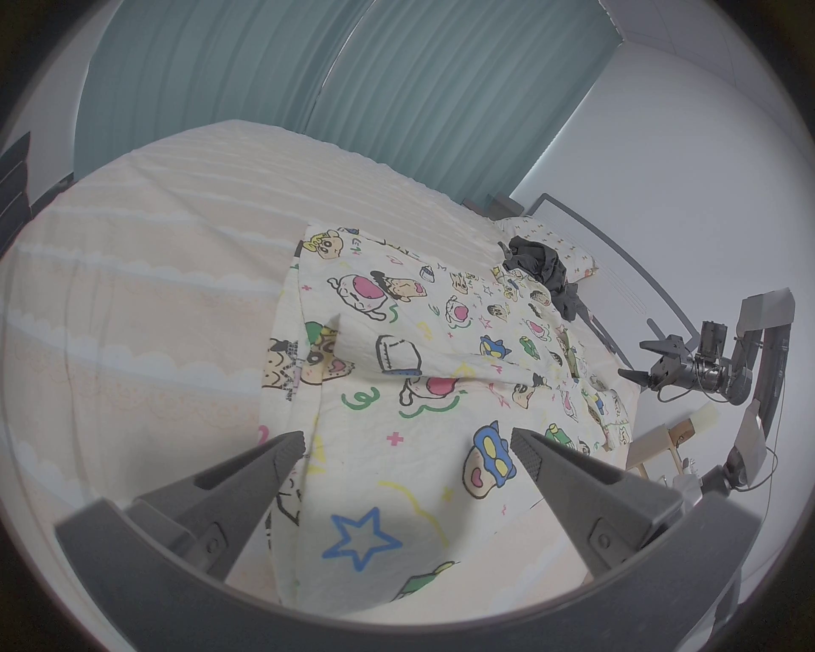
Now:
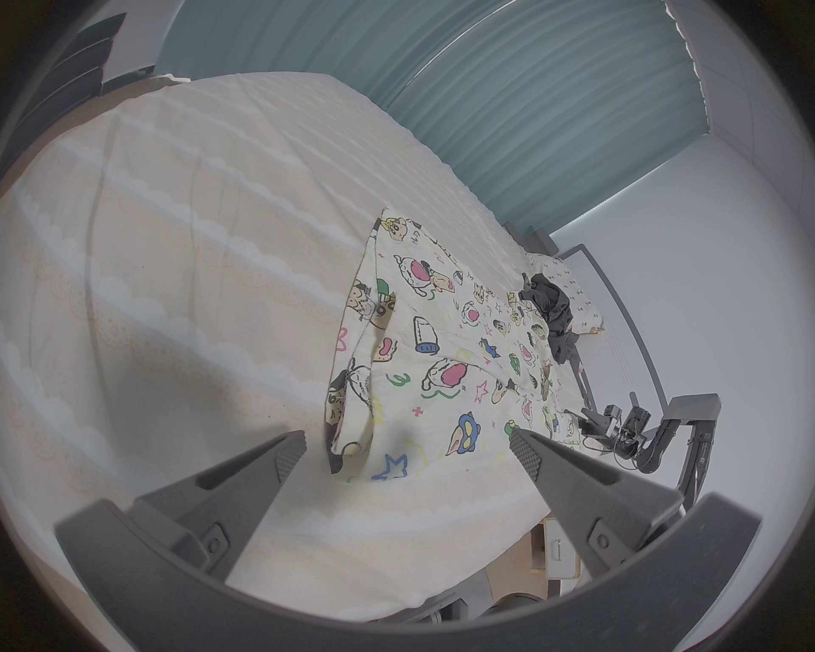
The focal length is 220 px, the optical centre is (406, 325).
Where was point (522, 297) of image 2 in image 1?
[508, 267]
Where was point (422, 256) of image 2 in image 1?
[369, 266]
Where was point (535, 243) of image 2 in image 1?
[498, 209]
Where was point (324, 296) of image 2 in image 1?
[226, 384]
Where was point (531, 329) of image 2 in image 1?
[531, 298]
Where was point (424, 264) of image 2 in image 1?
[376, 274]
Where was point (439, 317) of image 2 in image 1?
[412, 338]
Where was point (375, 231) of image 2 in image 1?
[296, 258]
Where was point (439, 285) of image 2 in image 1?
[403, 294]
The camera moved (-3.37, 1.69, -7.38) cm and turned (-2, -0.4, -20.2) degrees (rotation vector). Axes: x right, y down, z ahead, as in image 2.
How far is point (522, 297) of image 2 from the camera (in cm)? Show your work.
Same point in image 1: (508, 267)
Lens distortion: too large to triangulate
Estimated depth ≈ 62.0 cm
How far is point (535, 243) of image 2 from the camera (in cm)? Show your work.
Same point in image 1: (498, 209)
Lens distortion: too large to triangulate
Estimated depth ≈ 165.2 cm
